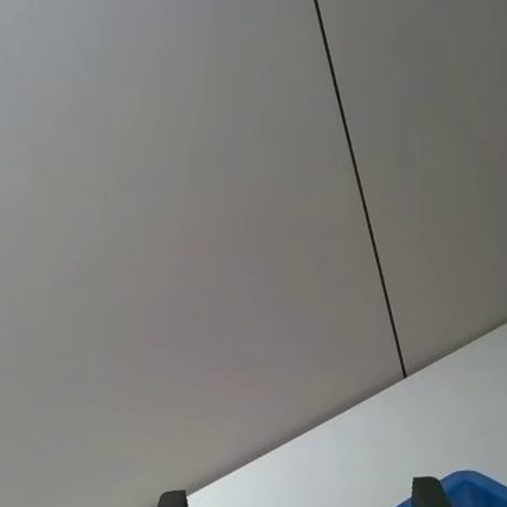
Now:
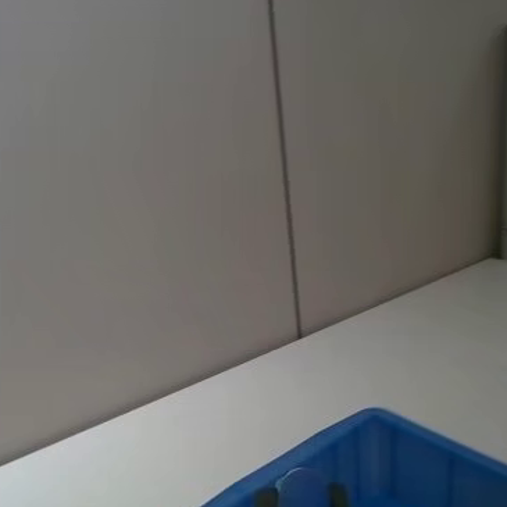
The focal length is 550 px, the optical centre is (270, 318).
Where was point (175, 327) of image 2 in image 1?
[271, 382]
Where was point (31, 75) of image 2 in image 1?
[107, 174]
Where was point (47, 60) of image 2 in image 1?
[120, 157]
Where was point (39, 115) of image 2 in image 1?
[118, 208]
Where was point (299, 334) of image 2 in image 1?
[403, 372]
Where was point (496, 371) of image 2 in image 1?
out of view
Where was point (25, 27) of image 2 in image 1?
[97, 133]
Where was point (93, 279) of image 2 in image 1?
[185, 349]
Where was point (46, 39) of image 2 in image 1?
[116, 139]
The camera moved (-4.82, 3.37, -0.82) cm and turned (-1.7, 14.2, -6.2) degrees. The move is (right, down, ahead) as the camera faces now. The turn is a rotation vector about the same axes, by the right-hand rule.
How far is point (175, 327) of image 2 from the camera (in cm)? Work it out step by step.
Same point in image 1: (271, 382)
Lens distortion: small
Corrected for the turn = (271, 382) rotated by (1.7, -14.2, 6.2) degrees = (126, 359)
Disparity in x = 126 − 175 = -49 px
Pixels from centre = 126 − 270 = -144 px
Depth = (focal length × move right − pixels from centre × move ahead) ÷ disparity = (550 × (-4.82) − (-144) × (-0.82)) ÷ (-49) = (-2651 − 118.08) ÷ (-49) = -2769.08 ÷ (-49) = 56.5 cm
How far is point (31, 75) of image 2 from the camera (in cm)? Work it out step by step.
Same point in image 1: (107, 174)
Lens distortion: small
Corrected for the turn = (107, 174) rotated by (1.7, -14.2, 6.2) degrees = (-38, 112)
Disparity in x = -38 − 31 = -69 px
Pixels from centre = -38 − 270 = -308 px
Depth = (focal length × move right − pixels from centre × move ahead) ÷ disparity = (550 × (-4.82) − (-308) × (-0.82)) ÷ (-69) = (-2651 − 252.56) ÷ (-69) = -2903.56 ÷ (-69) = 42.1 cm
